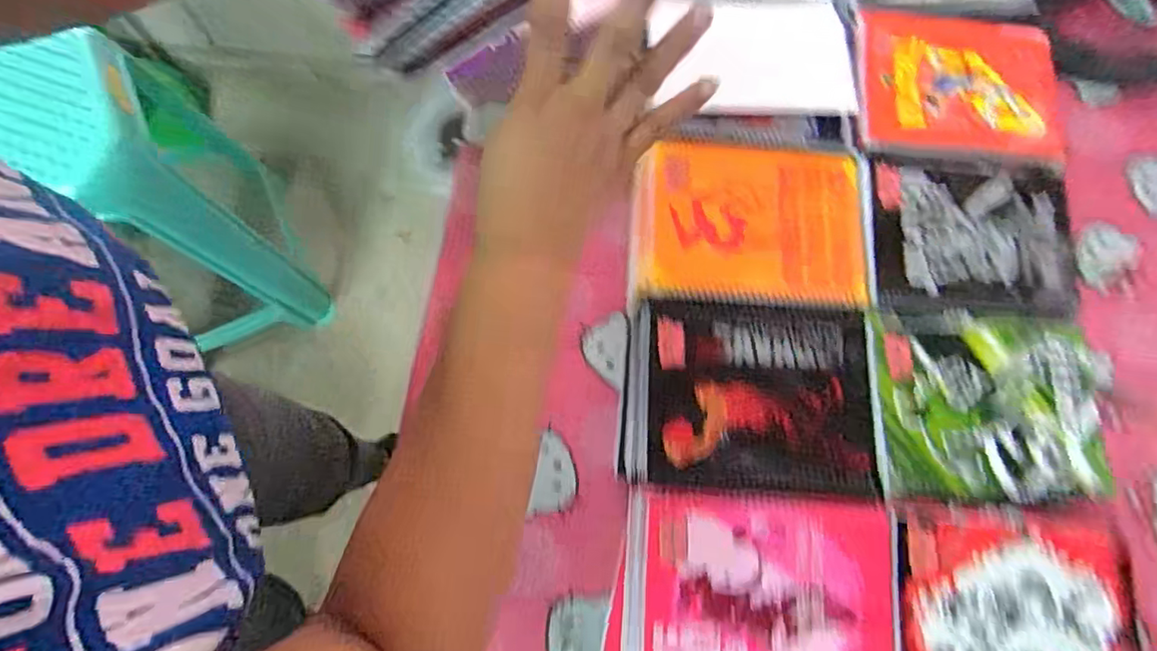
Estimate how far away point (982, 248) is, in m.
0.56
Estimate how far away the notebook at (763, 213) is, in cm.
54.9
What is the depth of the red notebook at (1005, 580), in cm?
47.2
